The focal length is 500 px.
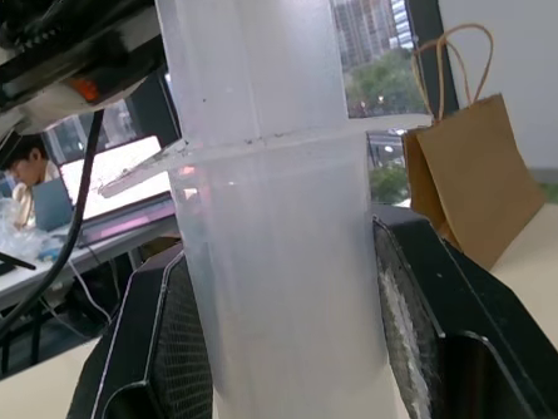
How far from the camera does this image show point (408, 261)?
0.074m

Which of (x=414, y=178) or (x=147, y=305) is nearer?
(x=147, y=305)

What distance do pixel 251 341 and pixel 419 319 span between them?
0.097ft

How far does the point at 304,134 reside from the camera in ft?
0.259

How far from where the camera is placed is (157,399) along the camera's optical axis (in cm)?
6.0

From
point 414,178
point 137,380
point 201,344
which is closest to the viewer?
point 137,380

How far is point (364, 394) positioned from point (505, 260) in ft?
1.719

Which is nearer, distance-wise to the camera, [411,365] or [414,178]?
[411,365]

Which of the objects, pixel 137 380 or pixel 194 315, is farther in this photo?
pixel 194 315

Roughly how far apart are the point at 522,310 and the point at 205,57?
0.059m

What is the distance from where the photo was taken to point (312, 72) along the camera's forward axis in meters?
0.080

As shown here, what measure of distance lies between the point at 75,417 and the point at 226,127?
0.155 ft

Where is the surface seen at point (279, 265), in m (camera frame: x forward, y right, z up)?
(0.080, 0.000, -0.009)

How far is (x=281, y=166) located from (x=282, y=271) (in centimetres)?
1.7

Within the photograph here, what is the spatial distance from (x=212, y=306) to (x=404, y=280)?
0.103ft

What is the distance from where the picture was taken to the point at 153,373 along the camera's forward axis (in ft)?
0.199

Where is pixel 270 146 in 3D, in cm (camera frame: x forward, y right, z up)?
(7.7, -0.1, 1.0)

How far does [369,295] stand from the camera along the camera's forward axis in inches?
3.44

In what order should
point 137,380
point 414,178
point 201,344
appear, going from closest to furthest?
point 137,380
point 201,344
point 414,178

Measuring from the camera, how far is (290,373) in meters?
0.086

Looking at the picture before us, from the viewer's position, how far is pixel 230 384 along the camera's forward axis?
8.6 cm

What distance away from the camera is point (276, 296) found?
0.081 metres

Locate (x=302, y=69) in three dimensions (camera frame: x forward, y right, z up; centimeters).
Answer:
(8.0, 0.4, 2.2)
